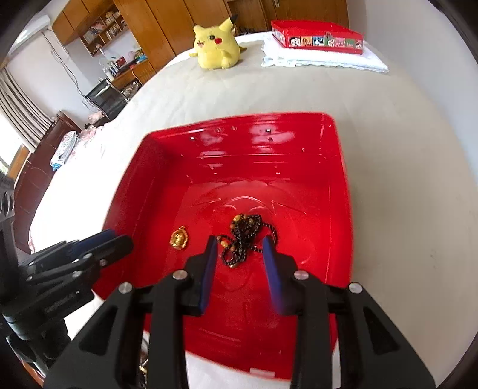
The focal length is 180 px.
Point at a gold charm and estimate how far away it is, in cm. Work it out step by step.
Location: (178, 241)
Endpoints: (174, 248), (185, 227)
Apparent size = √((185 - 174)² + (248 - 227)²) = 24 px
Actual size ≈ 2.8 cm
Depth = focal length · actual size / apparent size = 180 · 2.8 / 24 = 21.0 cm
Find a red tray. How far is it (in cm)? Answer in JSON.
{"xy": [277, 166], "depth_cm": 22.3}
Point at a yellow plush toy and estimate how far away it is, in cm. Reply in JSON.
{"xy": [218, 50], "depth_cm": 36.8}
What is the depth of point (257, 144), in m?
0.220
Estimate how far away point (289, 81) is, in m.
0.320
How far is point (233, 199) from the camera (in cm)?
22.0
